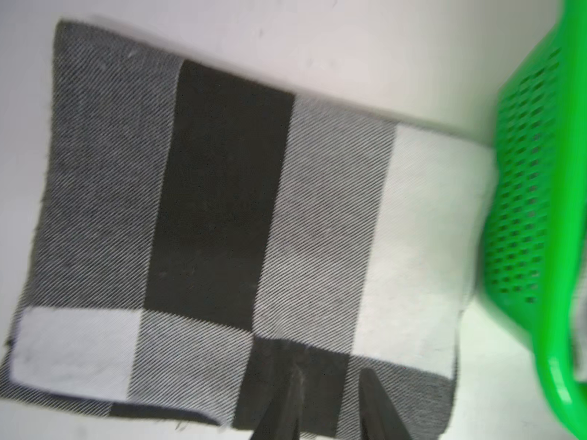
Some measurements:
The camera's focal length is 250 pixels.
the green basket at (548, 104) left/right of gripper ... Right
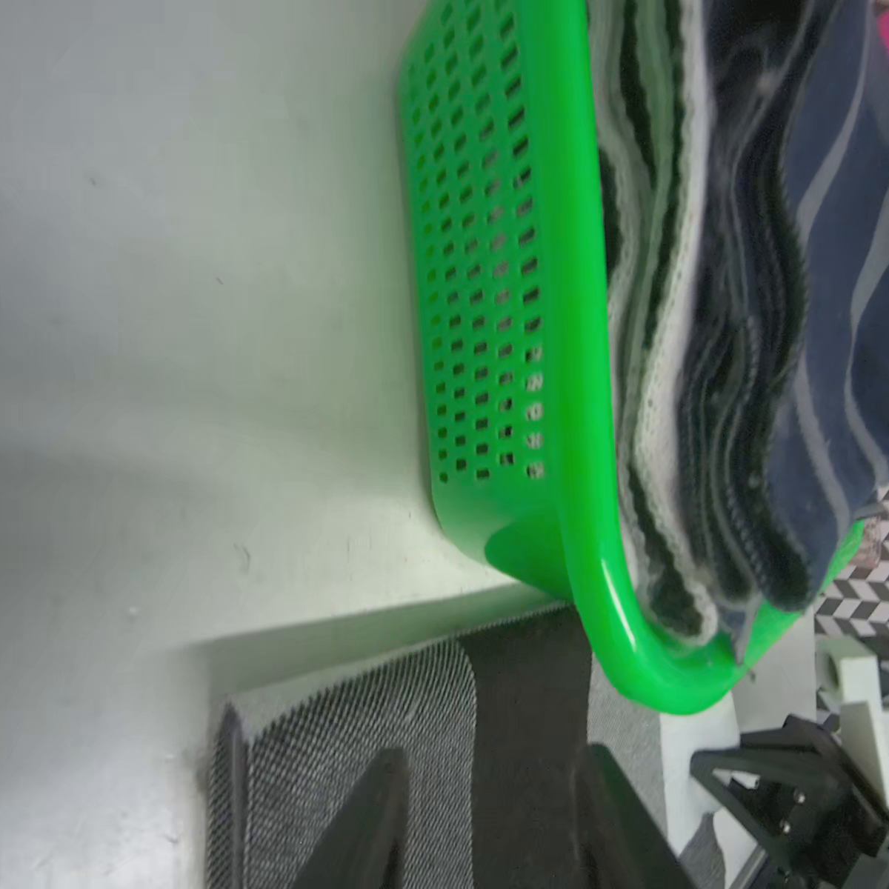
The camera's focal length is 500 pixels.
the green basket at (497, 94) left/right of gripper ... Right
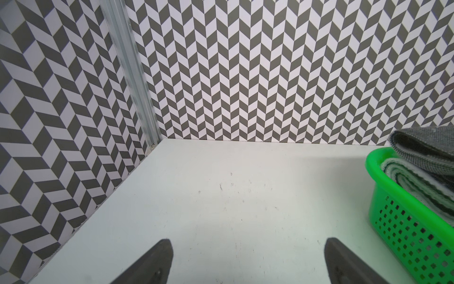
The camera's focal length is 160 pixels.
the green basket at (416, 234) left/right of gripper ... Right
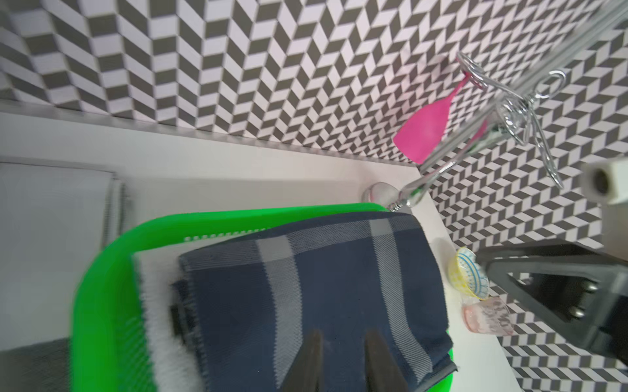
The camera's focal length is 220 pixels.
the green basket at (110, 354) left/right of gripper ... Left
